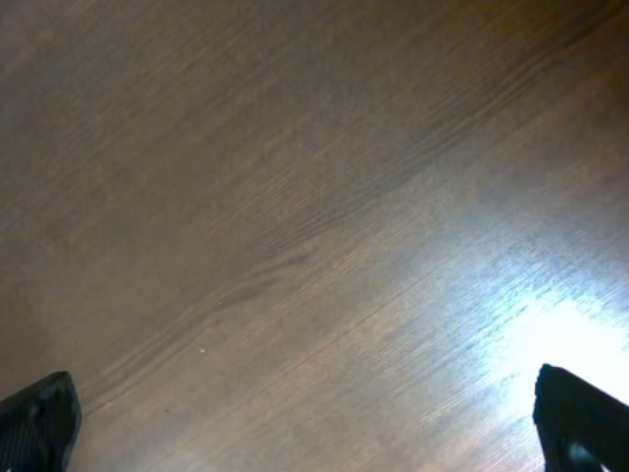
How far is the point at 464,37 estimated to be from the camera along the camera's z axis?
1.218 ft

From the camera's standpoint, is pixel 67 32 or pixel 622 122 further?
pixel 622 122

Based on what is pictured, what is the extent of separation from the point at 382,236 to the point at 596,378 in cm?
23.6

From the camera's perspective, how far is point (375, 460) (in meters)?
0.408

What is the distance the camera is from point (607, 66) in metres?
0.380

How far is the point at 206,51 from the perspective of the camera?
0.361m

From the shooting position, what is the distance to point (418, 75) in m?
0.372

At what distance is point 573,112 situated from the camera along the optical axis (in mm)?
383

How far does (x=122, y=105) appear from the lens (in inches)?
14.21

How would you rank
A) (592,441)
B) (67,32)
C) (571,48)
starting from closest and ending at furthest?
(592,441)
(67,32)
(571,48)

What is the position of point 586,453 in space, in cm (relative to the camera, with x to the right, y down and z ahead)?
(4.5, 3.6, 7.5)

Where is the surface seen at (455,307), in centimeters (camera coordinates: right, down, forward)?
(12.3, 6.3, 39.6)

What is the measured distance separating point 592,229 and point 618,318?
0.084 metres

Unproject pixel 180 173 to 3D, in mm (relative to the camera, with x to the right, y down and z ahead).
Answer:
(-114, -53, 370)

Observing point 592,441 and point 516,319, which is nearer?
point 592,441

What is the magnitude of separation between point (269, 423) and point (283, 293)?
12.0 centimetres

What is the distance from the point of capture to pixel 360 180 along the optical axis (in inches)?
14.92

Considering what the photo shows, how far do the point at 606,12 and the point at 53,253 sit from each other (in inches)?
19.98

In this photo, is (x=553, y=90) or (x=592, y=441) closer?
(x=592, y=441)

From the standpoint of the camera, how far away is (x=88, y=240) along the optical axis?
37.1 cm

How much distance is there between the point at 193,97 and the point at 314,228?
15.0 centimetres

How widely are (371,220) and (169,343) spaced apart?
207mm

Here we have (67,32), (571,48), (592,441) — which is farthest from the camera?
(571,48)
